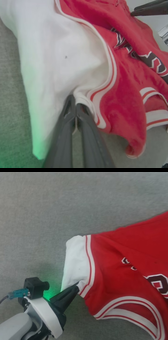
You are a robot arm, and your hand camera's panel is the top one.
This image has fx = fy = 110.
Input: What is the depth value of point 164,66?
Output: 20.6 cm
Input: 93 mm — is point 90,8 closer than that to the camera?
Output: no
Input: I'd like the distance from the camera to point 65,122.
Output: 7.1 cm
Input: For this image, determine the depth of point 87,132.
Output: 6.6 cm
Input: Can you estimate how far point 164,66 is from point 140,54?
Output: 6.1 cm
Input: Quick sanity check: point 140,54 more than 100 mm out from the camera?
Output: yes
